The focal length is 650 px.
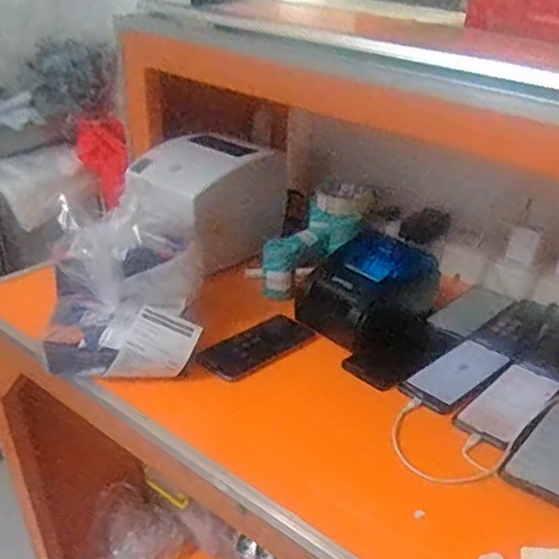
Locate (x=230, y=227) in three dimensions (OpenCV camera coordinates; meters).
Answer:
(-0.077, -0.075, 1.056)

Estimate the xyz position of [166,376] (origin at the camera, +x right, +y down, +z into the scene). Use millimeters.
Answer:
(-144, 126, 818)

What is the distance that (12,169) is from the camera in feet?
5.373

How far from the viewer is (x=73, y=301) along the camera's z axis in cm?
87.6

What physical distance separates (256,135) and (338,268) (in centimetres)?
38.8

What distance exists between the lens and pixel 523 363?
0.847 m

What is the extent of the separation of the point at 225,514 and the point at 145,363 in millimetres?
546

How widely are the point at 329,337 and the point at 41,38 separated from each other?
3.726ft

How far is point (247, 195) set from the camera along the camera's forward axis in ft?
3.497

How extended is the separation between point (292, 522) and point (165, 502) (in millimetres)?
738

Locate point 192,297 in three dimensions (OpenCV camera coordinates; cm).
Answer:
(-11.6, 2.8, 88.1)

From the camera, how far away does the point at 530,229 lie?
3.297 feet

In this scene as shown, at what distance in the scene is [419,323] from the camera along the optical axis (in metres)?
0.904

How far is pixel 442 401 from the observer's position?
0.779 metres

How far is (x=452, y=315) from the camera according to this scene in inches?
36.32

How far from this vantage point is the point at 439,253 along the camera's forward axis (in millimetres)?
1073
